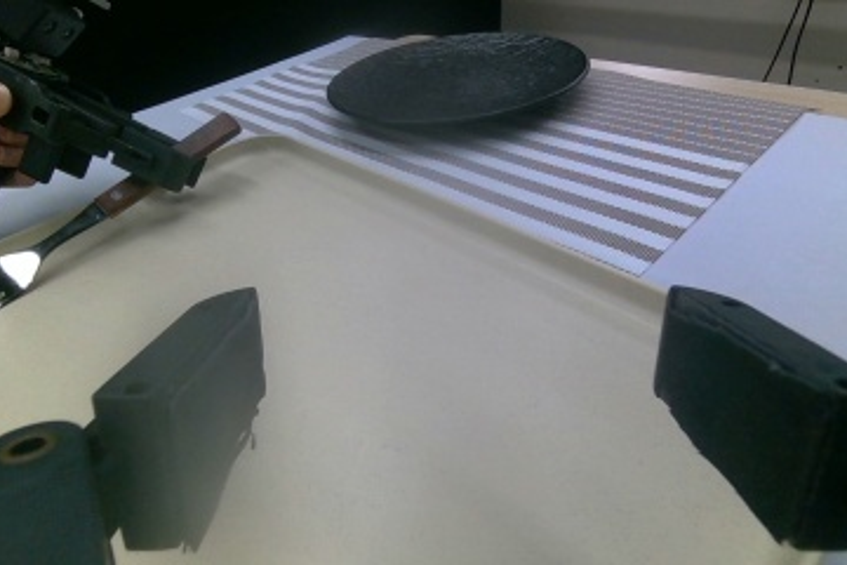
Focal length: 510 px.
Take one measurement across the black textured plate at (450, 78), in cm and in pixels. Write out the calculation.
Physical size ≈ 20.1 cm
Edge pixels: (327, 94), (586, 62)
Size in pixels = sqrt((586 - 327)^2 + (94 - 62)^2) = 261 px
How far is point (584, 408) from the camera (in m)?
0.174
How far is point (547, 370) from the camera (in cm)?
18.8
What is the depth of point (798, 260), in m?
0.221
